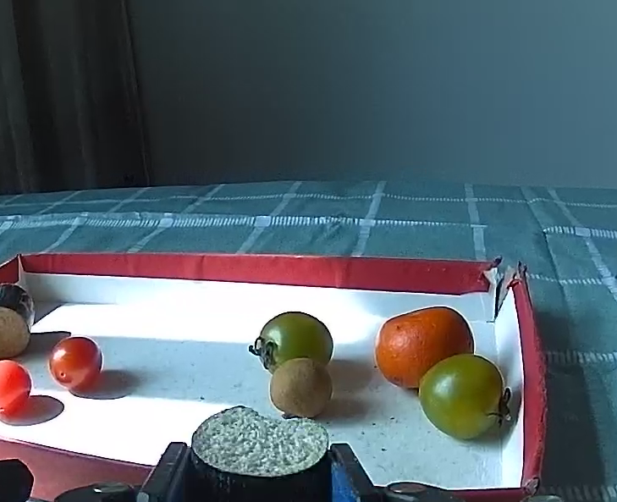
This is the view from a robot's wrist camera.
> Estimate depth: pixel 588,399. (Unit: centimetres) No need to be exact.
27 cm
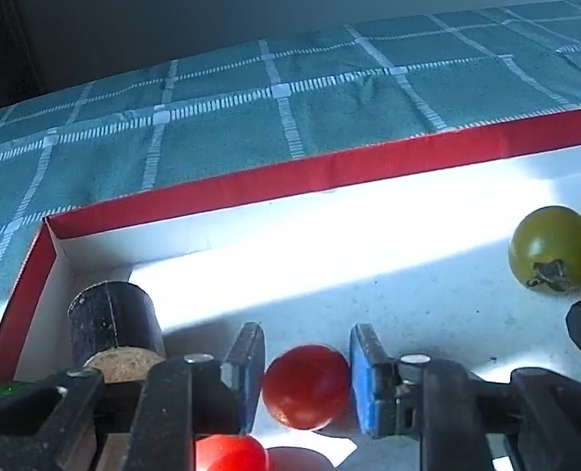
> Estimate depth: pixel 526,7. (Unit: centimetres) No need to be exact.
53 cm
